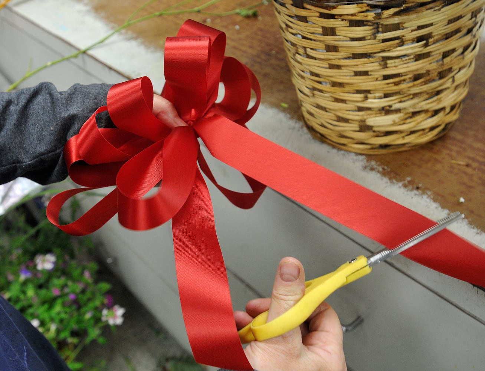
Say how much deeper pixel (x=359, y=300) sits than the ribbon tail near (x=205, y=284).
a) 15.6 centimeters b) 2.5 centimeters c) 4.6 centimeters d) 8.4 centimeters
a
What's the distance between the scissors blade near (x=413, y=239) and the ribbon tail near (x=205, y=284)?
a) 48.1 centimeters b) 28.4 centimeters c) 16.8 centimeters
c
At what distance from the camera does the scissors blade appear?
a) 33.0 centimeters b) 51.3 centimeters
b
